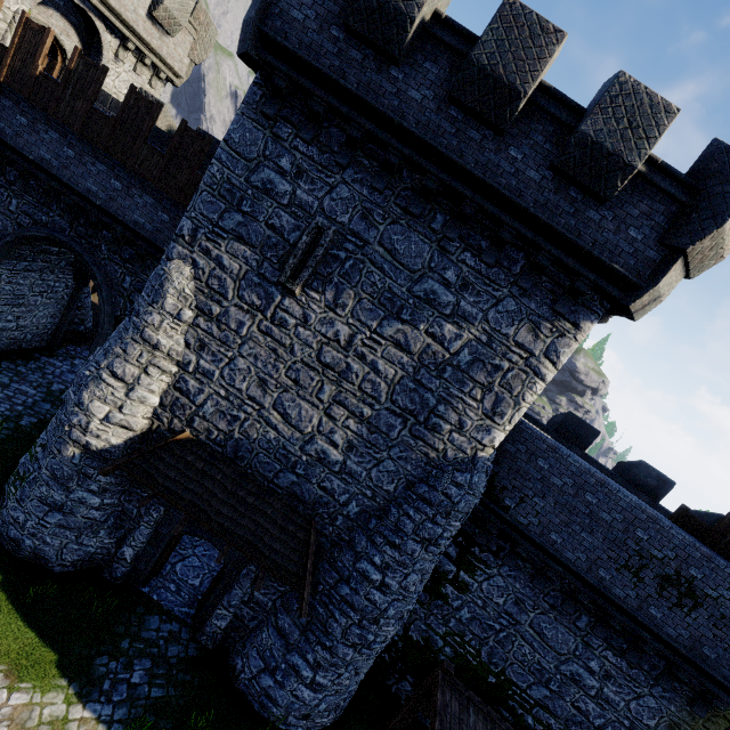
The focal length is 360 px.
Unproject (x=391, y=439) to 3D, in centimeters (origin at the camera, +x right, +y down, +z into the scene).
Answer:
(69, 191, 934)

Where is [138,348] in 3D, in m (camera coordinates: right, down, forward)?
(-5.83, -0.43, 9.40)

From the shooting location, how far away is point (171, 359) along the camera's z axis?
9641 millimetres

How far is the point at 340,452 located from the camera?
31.3 ft

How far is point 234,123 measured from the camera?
8633mm

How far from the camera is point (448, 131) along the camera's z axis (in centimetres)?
764

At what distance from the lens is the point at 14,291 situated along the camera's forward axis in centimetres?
1484

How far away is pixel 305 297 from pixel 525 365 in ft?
18.3

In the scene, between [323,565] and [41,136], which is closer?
[323,565]

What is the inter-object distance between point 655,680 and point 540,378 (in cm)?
955

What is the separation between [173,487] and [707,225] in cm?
1309

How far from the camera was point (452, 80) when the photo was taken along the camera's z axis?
24.6 feet

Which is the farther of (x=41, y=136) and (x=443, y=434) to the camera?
(x=41, y=136)

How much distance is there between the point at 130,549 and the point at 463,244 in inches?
485

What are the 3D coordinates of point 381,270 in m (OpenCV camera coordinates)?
(0.39, -2.25, 8.71)

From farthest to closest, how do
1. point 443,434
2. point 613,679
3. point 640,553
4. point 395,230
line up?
point 613,679
point 640,553
point 443,434
point 395,230

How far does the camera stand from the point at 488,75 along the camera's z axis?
698 cm

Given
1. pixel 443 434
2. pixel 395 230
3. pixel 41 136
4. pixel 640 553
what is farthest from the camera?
pixel 41 136

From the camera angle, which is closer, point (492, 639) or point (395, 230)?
point (395, 230)

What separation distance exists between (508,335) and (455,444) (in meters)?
2.95

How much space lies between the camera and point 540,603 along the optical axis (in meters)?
11.0

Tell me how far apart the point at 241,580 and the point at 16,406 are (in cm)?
1145

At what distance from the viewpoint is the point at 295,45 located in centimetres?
771
